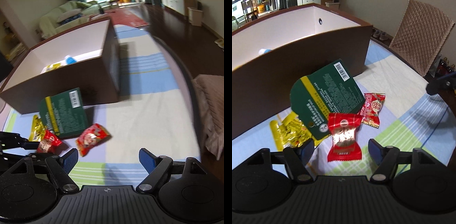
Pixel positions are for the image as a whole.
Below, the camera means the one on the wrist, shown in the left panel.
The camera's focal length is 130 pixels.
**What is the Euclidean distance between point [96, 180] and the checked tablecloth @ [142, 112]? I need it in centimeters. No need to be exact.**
17 centimeters.

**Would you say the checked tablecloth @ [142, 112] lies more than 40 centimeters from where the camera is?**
No.

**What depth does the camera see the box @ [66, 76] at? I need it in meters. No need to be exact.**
0.25 meters.

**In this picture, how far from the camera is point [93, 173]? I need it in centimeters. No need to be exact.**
23 centimeters.

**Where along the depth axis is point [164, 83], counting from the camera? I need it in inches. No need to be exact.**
12 inches.

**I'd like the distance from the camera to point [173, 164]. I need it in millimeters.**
82 millimeters.

